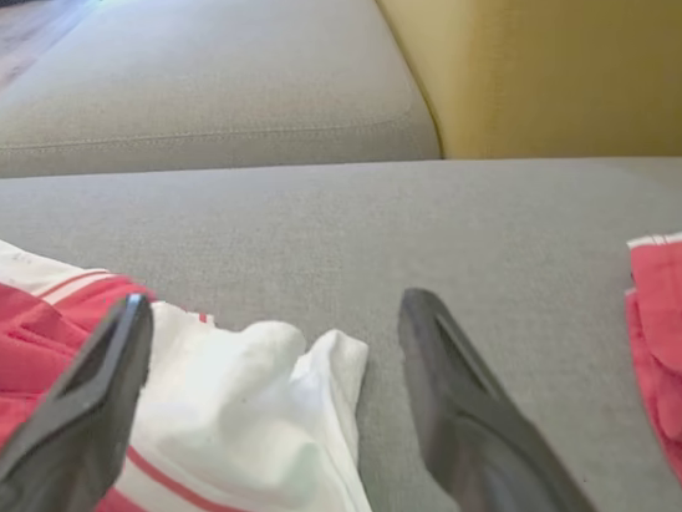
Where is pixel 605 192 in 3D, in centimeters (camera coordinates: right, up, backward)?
(17.8, 4.3, -44.1)

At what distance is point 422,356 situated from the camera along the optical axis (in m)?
0.094

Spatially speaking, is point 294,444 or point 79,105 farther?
point 79,105

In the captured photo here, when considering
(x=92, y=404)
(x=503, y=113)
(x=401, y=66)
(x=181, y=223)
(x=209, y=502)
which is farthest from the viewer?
(x=401, y=66)

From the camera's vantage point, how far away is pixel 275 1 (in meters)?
1.037

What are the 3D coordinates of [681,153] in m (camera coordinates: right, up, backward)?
(0.328, 0.099, -0.633)

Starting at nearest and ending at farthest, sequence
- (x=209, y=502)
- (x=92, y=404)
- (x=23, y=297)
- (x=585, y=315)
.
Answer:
(x=92, y=404) < (x=209, y=502) < (x=23, y=297) < (x=585, y=315)

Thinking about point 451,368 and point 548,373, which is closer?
point 451,368

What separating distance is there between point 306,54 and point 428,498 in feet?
2.154

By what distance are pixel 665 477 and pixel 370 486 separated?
0.367 feet

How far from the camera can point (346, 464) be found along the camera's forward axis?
21.3cm

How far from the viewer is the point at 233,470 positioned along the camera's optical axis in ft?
0.648

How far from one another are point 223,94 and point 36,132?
215 millimetres

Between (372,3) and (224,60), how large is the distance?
408 millimetres

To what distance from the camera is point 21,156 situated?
0.643 meters

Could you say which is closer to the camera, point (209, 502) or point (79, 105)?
point (209, 502)

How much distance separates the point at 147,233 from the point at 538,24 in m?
0.396

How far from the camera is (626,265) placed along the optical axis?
14.12 inches

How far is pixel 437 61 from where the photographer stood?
728 millimetres

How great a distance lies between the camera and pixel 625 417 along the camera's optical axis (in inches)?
10.56

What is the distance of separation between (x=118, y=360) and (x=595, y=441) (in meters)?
0.226

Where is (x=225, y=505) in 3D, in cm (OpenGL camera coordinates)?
(-3.8, -8.1, -19.6)

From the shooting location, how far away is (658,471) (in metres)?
0.248
